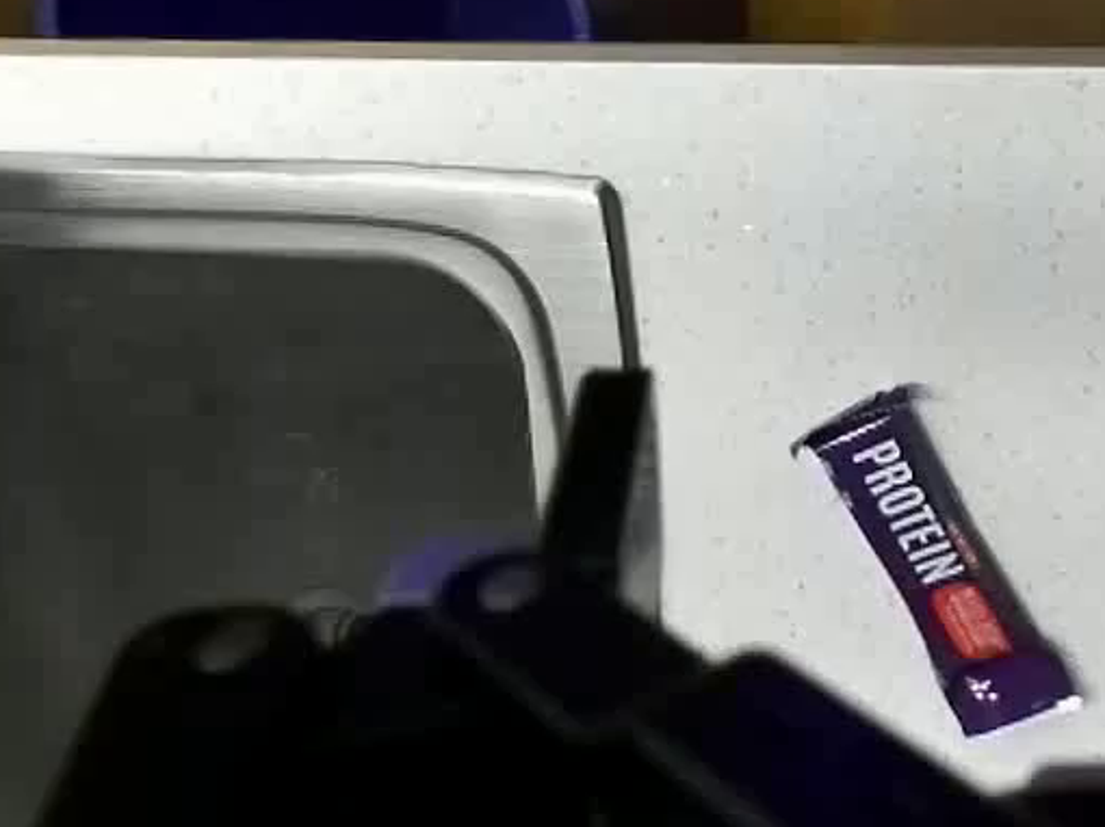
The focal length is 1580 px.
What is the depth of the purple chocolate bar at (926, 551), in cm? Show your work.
True span ~ 13.5 cm
Endpoints: (849, 407), (1017, 720)
Apparent span = sqrt((1017 - 849)**2 + (720 - 407)**2) = 355 px
Distance from the camera = focal length * true span / apparent span = 1580 * 13.5 / 355 = 60.1 cm
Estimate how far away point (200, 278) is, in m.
0.789
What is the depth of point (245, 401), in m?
0.806
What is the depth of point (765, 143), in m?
0.562
